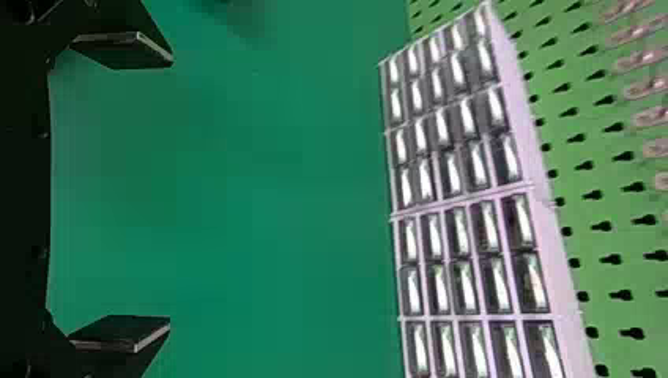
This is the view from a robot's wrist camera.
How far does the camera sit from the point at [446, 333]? 475 millimetres
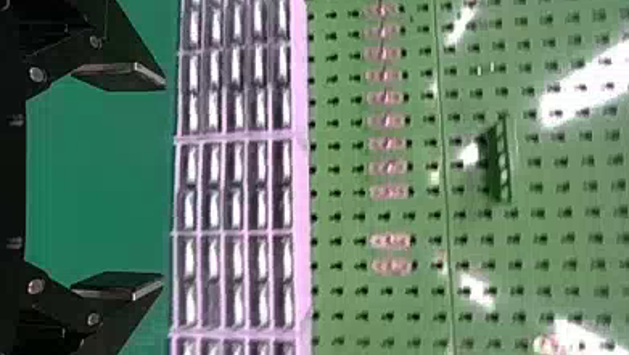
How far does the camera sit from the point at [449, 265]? 678 millimetres
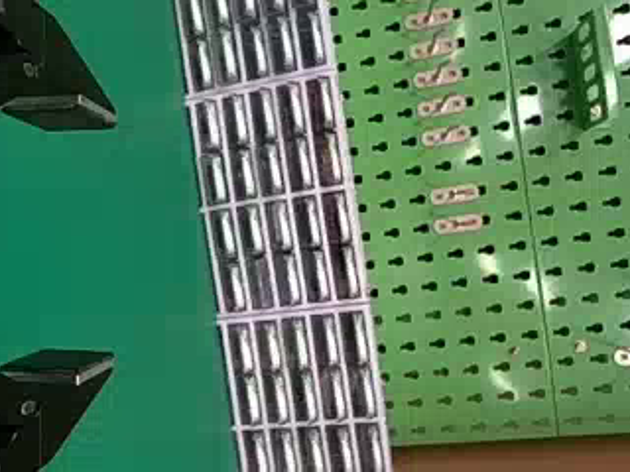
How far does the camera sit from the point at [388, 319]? 742 millimetres
